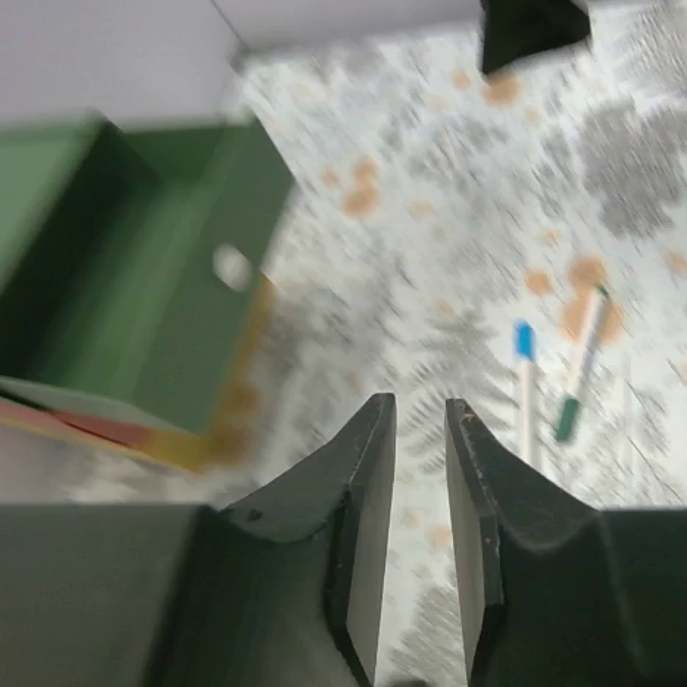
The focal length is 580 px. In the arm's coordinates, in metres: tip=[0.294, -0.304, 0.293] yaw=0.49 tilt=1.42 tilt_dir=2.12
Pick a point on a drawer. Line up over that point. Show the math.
Drawer: pixel (114, 319)
Where the gripper would land: (558, 568)
Error right in the picture ~ -0.254 m
Error up in the picture ~ 0.142 m
Picture right, in the arm's axes = (cos(yaw), sin(yaw)) = (cos(0.49), sin(0.49)) = (0.882, 0.471)
Picture up, in the arm's axes = (-sin(yaw), cos(yaw)) = (-0.471, 0.882)
Move = error right * picture right + error up * picture up = -0.254 * (0.882, 0.471) + 0.142 * (-0.471, 0.882) = (-0.291, 0.006) m
New position = tip + move = (0.294, -0.304) + (-0.291, 0.006) = (0.003, -0.298) m
Distance to move = sqrt((-0.291)**2 + 0.006**2) = 0.291 m
Lined up already (within 0.02 m)? 0.291 >= 0.02, so no
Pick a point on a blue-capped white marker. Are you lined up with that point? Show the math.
Blue-capped white marker: pixel (525, 342)
Where the gripper would land: (558, 568)
Error right in the picture ~ -0.006 m
Error up in the picture ~ 0.163 m
Picture right, in the arm's axes = (cos(yaw), sin(yaw)) = (cos(0.49), sin(0.49)) = (0.882, 0.471)
Picture up, in the arm's axes = (-sin(yaw), cos(yaw)) = (-0.471, 0.882)
Move = error right * picture right + error up * picture up = -0.006 * (0.882, 0.471) + 0.163 * (-0.471, 0.882) = (-0.082, 0.141) m
New position = tip + move = (0.294, -0.304) + (-0.082, 0.141) = (0.212, -0.163) m
Distance to move = sqrt((-0.082)**2 + 0.141**2) = 0.163 m
Lined up (within 0.02 m)? 0.163 >= 0.02, so no
